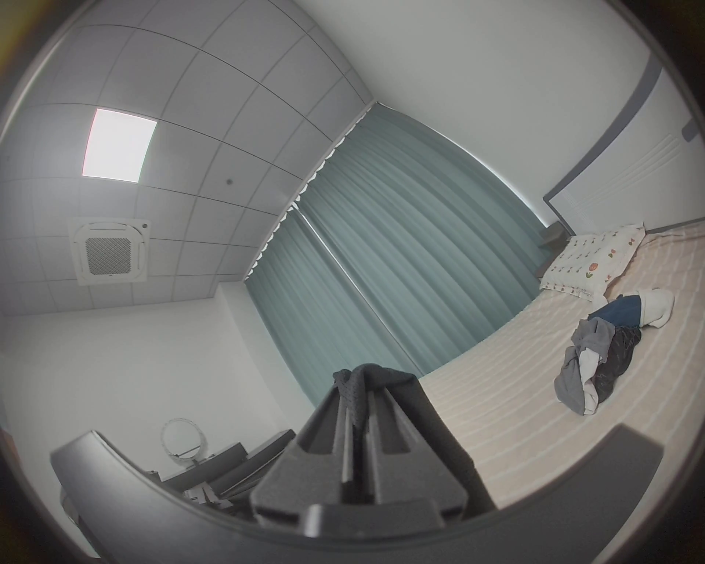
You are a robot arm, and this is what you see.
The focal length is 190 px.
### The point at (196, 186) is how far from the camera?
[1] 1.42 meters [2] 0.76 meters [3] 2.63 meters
1

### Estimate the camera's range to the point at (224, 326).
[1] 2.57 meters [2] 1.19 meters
1

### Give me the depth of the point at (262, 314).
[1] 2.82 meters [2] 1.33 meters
1

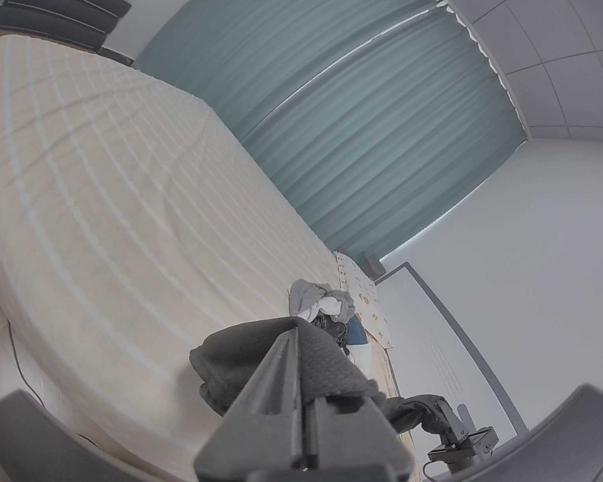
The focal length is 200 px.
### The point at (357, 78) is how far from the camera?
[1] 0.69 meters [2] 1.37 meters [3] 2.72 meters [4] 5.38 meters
2

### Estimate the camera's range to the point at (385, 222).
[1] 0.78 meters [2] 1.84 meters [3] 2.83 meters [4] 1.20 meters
2

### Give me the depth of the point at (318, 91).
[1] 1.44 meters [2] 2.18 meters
1

